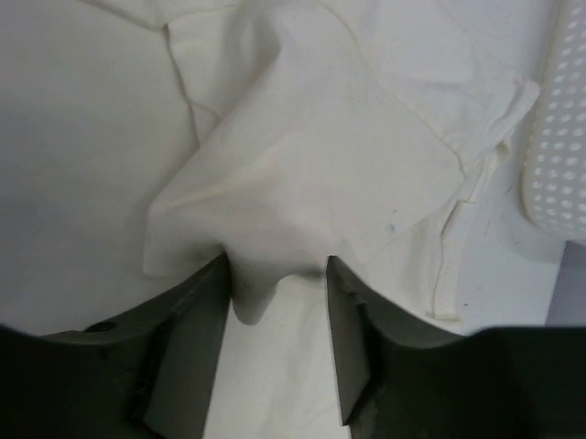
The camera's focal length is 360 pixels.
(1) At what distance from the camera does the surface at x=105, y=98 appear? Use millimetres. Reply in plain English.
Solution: From the lens, the surface at x=105, y=98 is about 128 millimeters away.
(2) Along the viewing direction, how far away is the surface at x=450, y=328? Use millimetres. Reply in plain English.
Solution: The depth of the surface at x=450, y=328 is 279 millimeters.
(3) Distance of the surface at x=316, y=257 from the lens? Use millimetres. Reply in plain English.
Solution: The surface at x=316, y=257 has a depth from the camera of 189 millimeters.
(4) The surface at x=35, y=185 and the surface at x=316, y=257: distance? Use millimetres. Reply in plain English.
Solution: The surface at x=35, y=185 and the surface at x=316, y=257 sit about 125 millimeters from each other.
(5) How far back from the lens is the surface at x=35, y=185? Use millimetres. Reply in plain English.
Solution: The surface at x=35, y=185 is at a depth of 121 millimeters.
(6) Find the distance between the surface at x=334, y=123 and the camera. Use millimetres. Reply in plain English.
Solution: The range from the camera to the surface at x=334, y=123 is 186 millimeters.
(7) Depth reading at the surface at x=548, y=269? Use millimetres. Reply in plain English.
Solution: In camera coordinates, the surface at x=548, y=269 has a depth of 395 millimeters.
